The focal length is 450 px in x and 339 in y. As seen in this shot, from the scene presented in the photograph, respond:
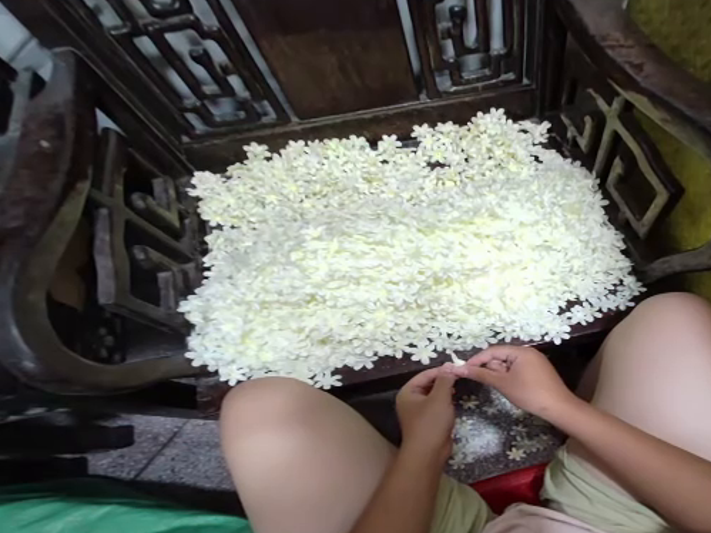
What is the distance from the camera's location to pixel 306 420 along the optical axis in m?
0.405

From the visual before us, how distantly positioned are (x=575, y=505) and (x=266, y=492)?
0.272 metres

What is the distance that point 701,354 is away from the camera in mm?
336

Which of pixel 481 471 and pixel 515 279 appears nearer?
pixel 515 279

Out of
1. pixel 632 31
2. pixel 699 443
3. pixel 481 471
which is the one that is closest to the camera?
pixel 699 443

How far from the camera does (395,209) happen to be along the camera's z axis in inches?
22.50

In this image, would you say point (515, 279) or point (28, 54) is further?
point (28, 54)

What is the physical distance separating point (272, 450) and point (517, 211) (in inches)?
16.36

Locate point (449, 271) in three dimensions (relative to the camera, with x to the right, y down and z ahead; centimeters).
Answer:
(10.1, 0.5, 48.5)

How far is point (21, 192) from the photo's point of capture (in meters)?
0.517

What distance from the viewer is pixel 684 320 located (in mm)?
358

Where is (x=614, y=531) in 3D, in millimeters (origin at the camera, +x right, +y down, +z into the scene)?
(208, 290, 290)

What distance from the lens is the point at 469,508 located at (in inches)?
14.44

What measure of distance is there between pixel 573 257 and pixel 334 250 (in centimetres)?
28.6

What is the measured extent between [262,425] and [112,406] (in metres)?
0.578

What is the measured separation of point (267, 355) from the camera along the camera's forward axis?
561mm

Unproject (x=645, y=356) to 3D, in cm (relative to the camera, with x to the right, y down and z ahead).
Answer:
(27.6, 10.9, 37.0)

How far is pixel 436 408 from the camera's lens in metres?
0.384

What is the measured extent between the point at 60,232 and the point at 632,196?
0.577m

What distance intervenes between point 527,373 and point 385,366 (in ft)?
0.720

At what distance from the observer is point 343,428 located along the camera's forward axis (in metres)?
0.414

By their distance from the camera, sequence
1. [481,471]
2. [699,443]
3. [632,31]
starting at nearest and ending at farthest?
[699,443]
[632,31]
[481,471]
